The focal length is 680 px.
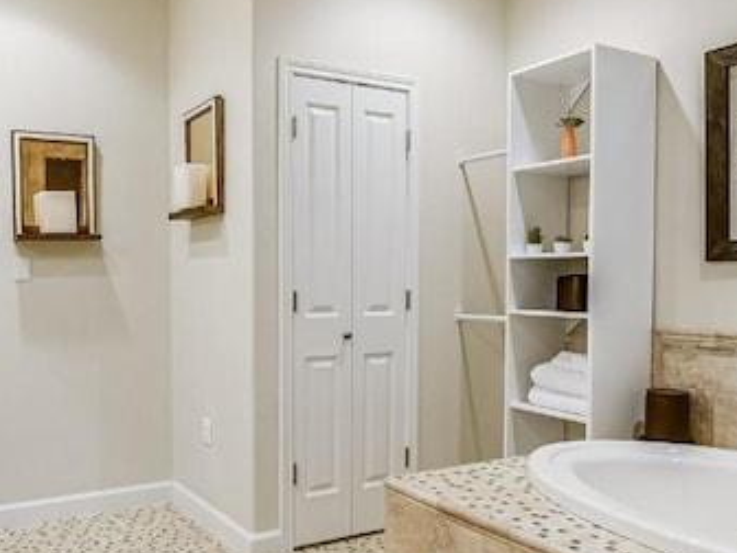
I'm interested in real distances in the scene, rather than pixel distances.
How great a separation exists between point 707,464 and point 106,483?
2545 mm

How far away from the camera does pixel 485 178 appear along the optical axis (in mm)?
3521

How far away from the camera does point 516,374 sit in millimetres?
3130

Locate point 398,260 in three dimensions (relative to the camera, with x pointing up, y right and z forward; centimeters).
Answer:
(8, 11, 323)

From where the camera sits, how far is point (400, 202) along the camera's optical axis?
3.23m

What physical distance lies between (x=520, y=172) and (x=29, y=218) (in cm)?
223

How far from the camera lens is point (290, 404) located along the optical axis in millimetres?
2896

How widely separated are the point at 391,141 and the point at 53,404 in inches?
79.8

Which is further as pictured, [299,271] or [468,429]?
[468,429]

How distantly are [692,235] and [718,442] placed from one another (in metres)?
0.77

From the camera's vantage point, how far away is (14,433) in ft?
9.67

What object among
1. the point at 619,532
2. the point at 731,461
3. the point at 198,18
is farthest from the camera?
the point at 198,18

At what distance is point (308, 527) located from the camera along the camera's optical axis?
2.96m

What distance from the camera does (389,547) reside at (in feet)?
7.25

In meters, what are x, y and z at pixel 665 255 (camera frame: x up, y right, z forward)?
(0.08, 1.14, 2.97)

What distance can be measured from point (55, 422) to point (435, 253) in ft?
6.55

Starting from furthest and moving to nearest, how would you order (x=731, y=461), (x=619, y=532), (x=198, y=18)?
(x=198, y=18), (x=731, y=461), (x=619, y=532)

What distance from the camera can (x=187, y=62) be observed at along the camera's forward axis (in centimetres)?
323

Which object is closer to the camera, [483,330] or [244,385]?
[244,385]

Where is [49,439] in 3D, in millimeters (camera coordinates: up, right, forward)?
(-787, -1532, 3049)

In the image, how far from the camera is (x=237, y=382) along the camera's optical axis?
2.89 metres

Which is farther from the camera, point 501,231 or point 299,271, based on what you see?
point 501,231

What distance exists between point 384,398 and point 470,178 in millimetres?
1157
